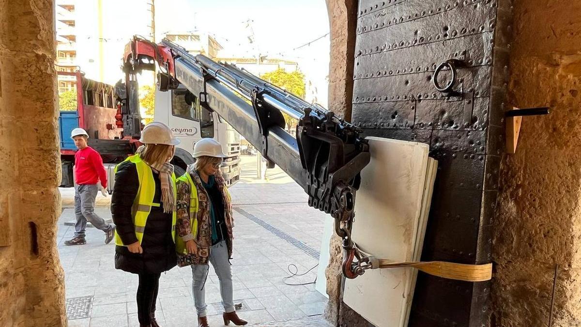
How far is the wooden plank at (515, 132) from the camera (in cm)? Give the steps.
Endpoints: (514, 116), (508, 153)
Real size: about 20.5 cm
Apparent size = sqrt((514 - 508)^2 + (153 - 116)^2) = 37 px
Focal length: about 380 px
Distance from the camera = focal length * real size / apparent size = 380 * 20.5 / 37 = 210.5 cm
